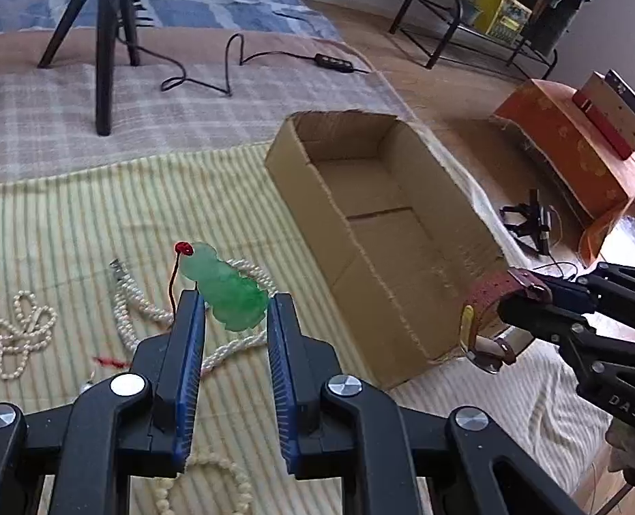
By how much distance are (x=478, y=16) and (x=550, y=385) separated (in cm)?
208.2

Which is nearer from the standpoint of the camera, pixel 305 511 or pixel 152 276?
pixel 305 511

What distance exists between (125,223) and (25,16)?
404 mm

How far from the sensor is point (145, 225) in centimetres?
30.9

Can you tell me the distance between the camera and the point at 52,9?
0.44m

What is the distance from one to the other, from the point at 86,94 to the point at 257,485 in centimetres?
39.5

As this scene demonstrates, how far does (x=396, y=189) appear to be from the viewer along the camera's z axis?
18.53 inches

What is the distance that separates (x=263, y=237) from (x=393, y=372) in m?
0.16

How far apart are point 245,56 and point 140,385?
0.55 meters

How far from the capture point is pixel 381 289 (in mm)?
299

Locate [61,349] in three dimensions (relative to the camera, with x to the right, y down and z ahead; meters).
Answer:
(-0.160, 0.065, 0.230)

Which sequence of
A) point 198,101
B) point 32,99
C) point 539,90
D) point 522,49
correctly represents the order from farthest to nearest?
point 522,49 → point 539,90 → point 198,101 → point 32,99

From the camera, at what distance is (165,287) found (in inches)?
11.45

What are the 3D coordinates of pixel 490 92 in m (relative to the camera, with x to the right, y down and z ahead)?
(0.980, -0.843, 2.029)

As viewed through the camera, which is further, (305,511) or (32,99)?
(32,99)

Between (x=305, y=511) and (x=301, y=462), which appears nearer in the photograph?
(x=301, y=462)

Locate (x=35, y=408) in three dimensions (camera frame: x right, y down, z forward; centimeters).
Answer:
(-16.4, 10.0, 20.2)

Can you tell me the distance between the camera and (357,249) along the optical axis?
31.1 centimetres

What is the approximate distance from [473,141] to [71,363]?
5.150ft

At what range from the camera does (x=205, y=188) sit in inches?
14.08

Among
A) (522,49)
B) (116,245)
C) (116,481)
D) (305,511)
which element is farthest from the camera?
(522,49)

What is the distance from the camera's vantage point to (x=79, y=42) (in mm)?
401

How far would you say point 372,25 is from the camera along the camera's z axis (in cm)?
185.4
